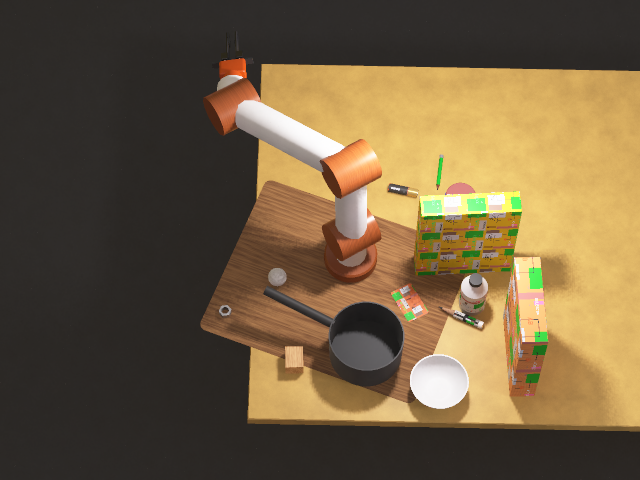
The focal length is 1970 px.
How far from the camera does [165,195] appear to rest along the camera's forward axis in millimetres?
5463

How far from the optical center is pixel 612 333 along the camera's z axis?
4512mm

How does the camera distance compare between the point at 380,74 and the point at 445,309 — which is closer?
the point at 445,309

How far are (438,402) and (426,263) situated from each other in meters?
0.326

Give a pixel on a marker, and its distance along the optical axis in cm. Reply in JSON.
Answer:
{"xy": [464, 317], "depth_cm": 451.0}

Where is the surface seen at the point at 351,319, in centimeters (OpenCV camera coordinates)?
(7.2, 18.1, 449.9)

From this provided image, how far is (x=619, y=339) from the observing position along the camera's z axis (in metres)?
4.505

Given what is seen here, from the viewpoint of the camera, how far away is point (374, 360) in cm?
447.4

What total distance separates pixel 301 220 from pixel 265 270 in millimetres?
156

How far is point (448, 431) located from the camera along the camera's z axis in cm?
514.4

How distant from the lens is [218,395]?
518.8 cm

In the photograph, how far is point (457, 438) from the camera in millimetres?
5135

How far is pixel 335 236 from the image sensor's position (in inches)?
174.00

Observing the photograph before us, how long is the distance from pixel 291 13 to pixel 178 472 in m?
1.447

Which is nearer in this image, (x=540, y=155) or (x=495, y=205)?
(x=495, y=205)

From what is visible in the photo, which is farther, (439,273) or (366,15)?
(366,15)

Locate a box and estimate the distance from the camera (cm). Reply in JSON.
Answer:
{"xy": [466, 233], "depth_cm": 440.1}

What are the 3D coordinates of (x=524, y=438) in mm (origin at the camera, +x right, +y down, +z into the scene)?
(533, 517, 5136)

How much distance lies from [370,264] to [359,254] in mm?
59
